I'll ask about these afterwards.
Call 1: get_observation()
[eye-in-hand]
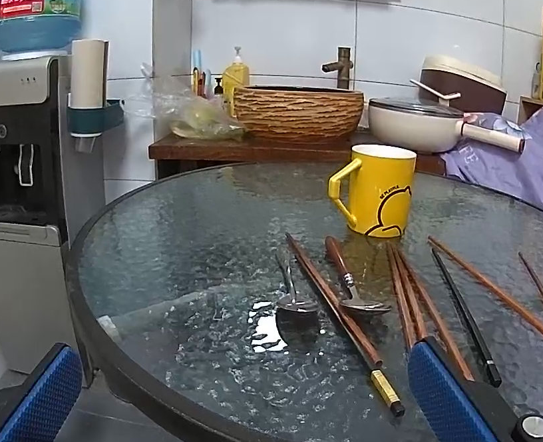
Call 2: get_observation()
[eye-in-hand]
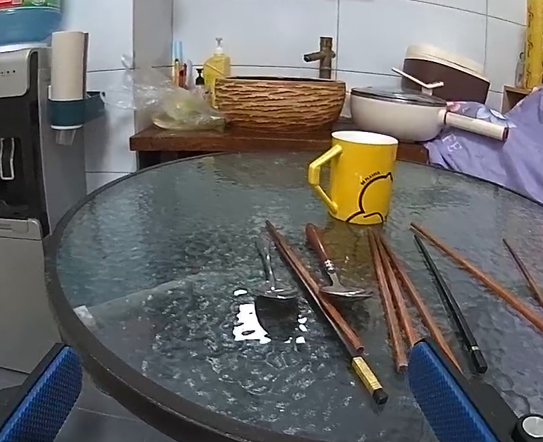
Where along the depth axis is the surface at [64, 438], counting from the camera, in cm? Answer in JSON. {"answer_cm": 90.5}
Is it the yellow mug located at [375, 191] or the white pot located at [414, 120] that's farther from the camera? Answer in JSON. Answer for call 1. {"answer": "white pot"}
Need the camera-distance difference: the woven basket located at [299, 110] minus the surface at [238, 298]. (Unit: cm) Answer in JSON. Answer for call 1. {"answer_cm": 67.0}
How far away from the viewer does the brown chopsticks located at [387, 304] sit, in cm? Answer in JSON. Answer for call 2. {"answer_cm": 33.2}
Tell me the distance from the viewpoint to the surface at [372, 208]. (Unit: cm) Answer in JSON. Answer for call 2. {"answer_cm": 50.6}
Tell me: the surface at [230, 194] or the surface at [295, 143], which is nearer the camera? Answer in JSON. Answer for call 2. {"answer": "surface at [230, 194]"}
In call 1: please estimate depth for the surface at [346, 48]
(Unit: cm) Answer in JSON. {"answer_cm": 129.1}
